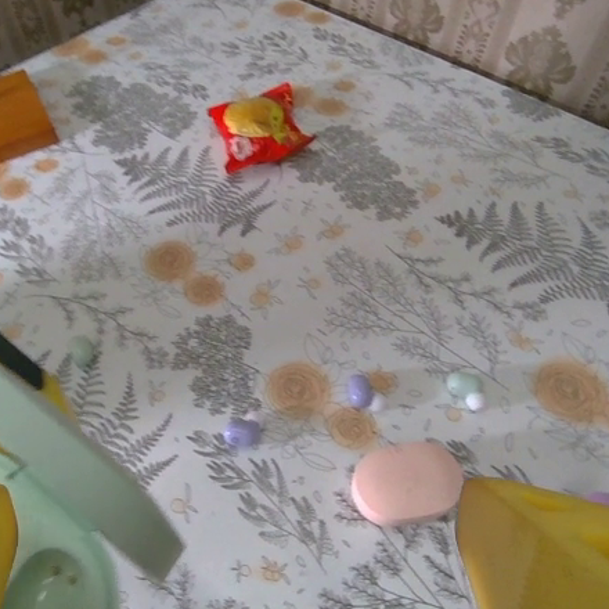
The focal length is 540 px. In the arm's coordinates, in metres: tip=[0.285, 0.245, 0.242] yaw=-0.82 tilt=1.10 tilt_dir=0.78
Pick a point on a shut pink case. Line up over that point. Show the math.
Shut pink case: pixel (407, 480)
Going straight down, the gripper lands: below the image
Gap right in the image ≈ 0.085 m
Gap up in the image ≈ 0.073 m
Image right, in the arm's axes = (cos(yaw), sin(yaw)) = (cos(-0.82), sin(-0.82)) = (0.682, -0.731)
Image up, in the arm's axes = (-sin(yaw), cos(yaw)) = (0.731, 0.682)
Move = gap right × image right + gap up × image up = 0.085 × (0.682, -0.731) + 0.073 × (0.731, 0.682) = (0.111, -0.012) m
New position = tip + move = (0.285, 0.245) + (0.111, -0.012) = (0.396, 0.233) m
Distance to move = √(0.111² + (-0.012)²) = 0.112 m
Lined up to begin with (within 0.02 m)? 0.112 ≥ 0.02, so no
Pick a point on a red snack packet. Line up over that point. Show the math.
Red snack packet: pixel (259, 121)
Going straight down, the gripper lands: below the image
Gap right in the image ≈ 0.020 m
Gap up in the image ≈ 0.395 m
Image right, in the arm's axes = (cos(yaw), sin(yaw)) = (cos(-0.82), sin(-0.82)) = (0.682, -0.731)
Image up, in the arm's axes = (-sin(yaw), cos(yaw)) = (0.731, 0.682)
Move = gap right × image right + gap up × image up = 0.020 × (0.682, -0.731) + 0.395 × (0.731, 0.682) = (0.302, 0.255) m
New position = tip + move = (0.285, 0.245) + (0.302, 0.255) = (0.587, 0.500) m
Distance to move = √(0.302² + 0.255²) = 0.395 m
Lined up to begin with (within 0.02 m)? 0.395 ≥ 0.02, so no
